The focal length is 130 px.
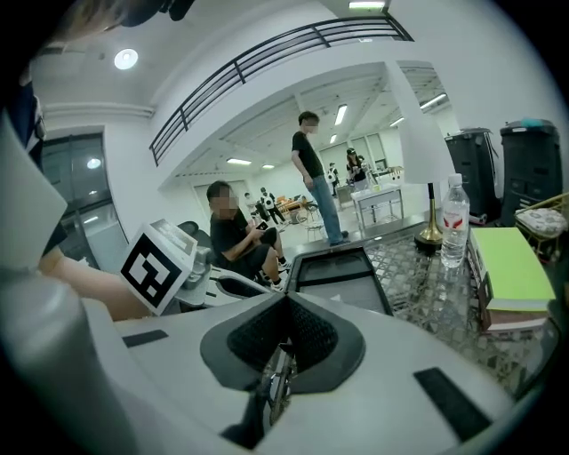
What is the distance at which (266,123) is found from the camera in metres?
2.590

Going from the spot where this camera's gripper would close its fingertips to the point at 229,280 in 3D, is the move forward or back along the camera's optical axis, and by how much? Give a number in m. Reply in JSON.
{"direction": "forward", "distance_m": 0.085}

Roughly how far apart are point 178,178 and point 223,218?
12.487 feet

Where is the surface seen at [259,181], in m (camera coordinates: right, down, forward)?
(-1.058, -1.809, 5.207)

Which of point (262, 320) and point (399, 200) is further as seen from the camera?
point (399, 200)

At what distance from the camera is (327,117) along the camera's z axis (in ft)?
9.761

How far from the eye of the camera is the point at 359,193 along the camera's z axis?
192.9 centimetres

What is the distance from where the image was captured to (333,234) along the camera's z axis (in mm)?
1660

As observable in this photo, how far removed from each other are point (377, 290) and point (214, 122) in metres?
2.863

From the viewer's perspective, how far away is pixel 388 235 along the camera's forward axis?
463 millimetres

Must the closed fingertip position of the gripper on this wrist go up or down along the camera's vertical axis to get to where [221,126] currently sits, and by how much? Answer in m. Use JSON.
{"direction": "up", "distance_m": 1.739}

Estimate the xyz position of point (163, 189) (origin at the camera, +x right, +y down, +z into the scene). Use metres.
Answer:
(-3.262, -0.987, 2.794)

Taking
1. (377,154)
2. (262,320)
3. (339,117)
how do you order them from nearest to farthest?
(262,320), (339,117), (377,154)

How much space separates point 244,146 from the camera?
10.668 ft

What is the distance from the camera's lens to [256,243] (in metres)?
1.134

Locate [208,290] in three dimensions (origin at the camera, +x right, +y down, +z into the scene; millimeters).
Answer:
(-91, 75, 138)

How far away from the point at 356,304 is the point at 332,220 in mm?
1415

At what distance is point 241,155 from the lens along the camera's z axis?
3.718 m

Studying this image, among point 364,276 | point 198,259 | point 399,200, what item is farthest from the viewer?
point 399,200

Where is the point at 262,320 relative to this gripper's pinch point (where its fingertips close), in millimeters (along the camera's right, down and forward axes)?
(-7, 6, -32)

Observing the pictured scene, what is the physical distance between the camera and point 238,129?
2.431 meters

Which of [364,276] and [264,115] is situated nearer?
[364,276]

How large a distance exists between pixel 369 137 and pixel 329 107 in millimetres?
2931

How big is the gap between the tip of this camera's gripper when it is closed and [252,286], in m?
0.117

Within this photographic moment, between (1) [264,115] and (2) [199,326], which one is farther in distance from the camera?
(1) [264,115]

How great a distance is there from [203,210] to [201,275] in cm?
457.9

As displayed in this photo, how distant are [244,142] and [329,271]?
3.734 metres
